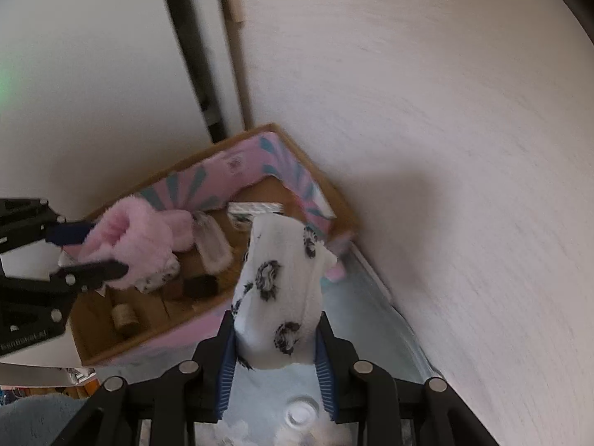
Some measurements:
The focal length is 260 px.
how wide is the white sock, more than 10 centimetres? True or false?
false

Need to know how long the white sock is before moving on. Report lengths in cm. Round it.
roughly 7 centimetres

